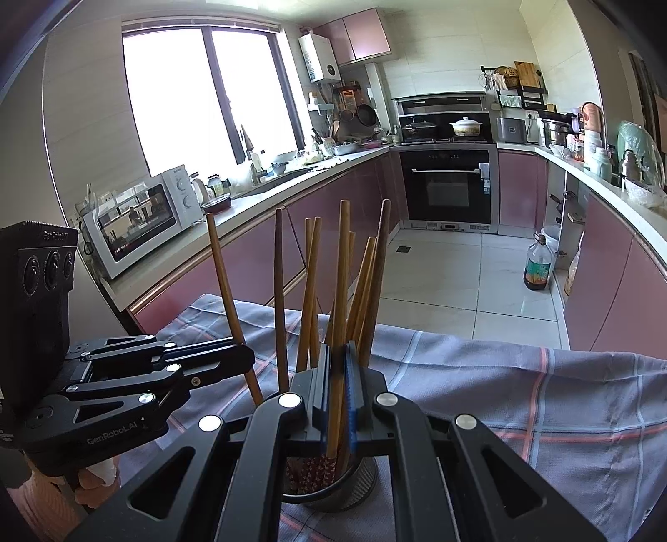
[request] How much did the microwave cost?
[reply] I can't tell from the photo.
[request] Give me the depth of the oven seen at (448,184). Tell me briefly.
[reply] It's about 182.7 centimeters away.
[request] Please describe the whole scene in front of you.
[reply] In front of me is a table covered with a greyish-blue plaid cloth, where a dark holder full of wooden chopsticks stands by the gripper jaws, and another black gripper device is held at the left. Behind it is a kitchen with pinkish-purple cabinets, pale counters and a tiled floor. A microwave sits below a bright window on the left, and a stove with a pot on it is at the far end.
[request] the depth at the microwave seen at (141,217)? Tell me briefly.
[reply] 67.5 centimeters, roughly.
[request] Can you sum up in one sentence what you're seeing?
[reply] A gripper is positioned at a holder of wooden chopsticks on a plaid cloth, with a kitchen with pinkish-purple cabinets behind it.
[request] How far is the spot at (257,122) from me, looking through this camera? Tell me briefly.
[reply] It's roughly 156.9 centimeters from the lens.
